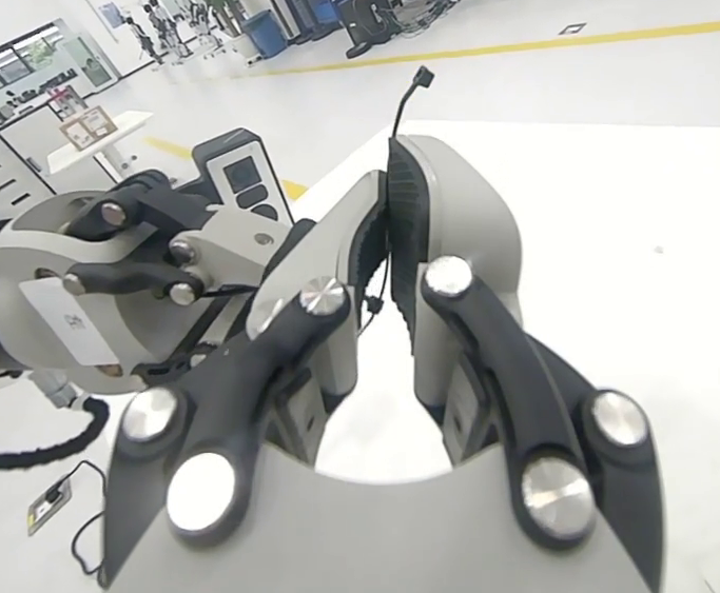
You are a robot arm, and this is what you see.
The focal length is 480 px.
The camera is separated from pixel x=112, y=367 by 19.2 centimetres.
